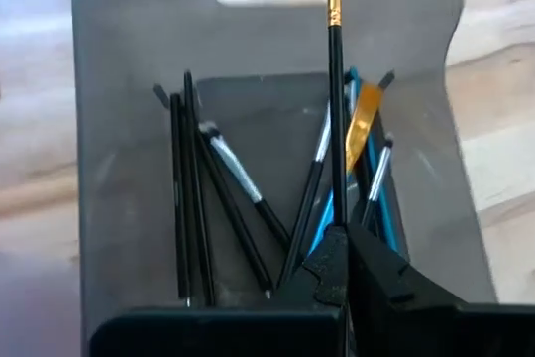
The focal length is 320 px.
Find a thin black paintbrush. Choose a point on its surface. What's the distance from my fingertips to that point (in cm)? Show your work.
Where the fingertips would meet: at (342, 237), depth ≈ 11.0 cm
Thin black paintbrush: at (174, 103), depth ≈ 17.3 cm
Ahead = object depth - fingertip depth = 17.3 - 11.0 = 6.3 cm
Right of the fingertips ≈ -8.5 cm
Down from the fingertips ≈ -6.1 cm
Total distance = sqrt(ahead^2 + right^2 + down^2) = sqrt(6.3^2 + (-8.5)^2 + (-6.1)^2) = 12.2 cm
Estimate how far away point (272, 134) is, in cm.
18.2
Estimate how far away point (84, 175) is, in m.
0.161
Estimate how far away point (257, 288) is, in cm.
16.3
